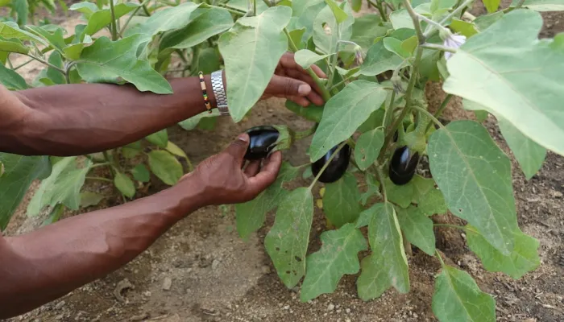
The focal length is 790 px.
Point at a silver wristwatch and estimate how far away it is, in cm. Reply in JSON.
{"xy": [220, 92], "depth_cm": 115.3}
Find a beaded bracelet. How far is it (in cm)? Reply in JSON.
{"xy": [205, 92], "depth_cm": 115.4}
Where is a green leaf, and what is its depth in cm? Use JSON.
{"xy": [475, 180], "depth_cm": 98.4}
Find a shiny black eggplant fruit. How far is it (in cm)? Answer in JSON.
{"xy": [333, 166], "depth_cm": 120.6}
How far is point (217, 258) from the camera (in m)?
1.37
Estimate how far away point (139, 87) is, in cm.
108.0
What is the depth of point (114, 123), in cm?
111.1
